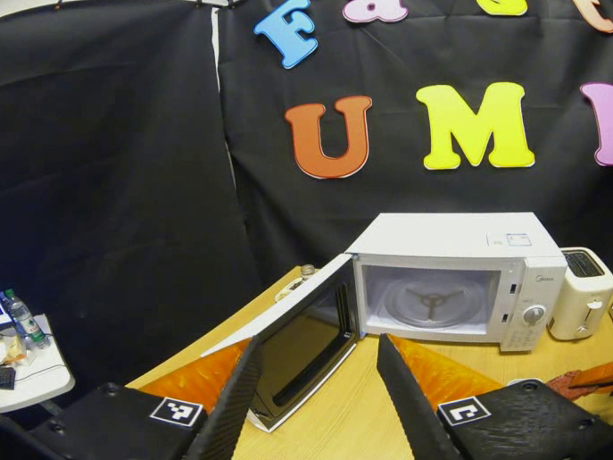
Would you say the surface at (x=232, y=414) is behind the open microwave at (x=454, y=282), depth-wise, from the camera's view?
No
I'd like the distance from the camera to the surface at (x=312, y=283). Measure in cm. Number only.
45.4
Distance of the surface at (x=489, y=238) from the lens? Measure in cm. Number only.
45.2
Tell me how far into the scene the surface at (x=245, y=32) sits, measured from the camera. Measure in cm. Number only.
86.0
The surface at (x=195, y=60) is how far from the camera? Measure in cm. Number only.
84.4
What depth does the camera see the surface at (x=277, y=154) at? Measure in cm. Number only.
96.7
What distance is the surface at (x=252, y=141) from the camera at? Measure in cm. Number only.
98.1
